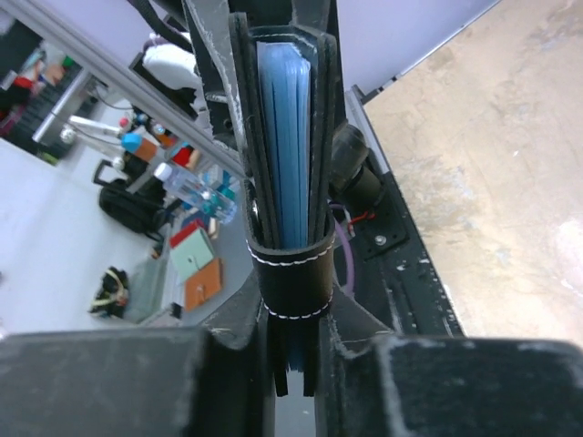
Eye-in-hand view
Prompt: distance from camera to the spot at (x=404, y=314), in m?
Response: 0.417 m

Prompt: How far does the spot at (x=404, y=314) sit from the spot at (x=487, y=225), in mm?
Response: 139 mm

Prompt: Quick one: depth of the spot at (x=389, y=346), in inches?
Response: 1.3 in

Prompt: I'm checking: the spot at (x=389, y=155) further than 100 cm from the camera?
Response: No

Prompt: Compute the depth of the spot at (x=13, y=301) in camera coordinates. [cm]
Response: 208.4 cm

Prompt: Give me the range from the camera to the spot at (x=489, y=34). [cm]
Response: 54.6 cm

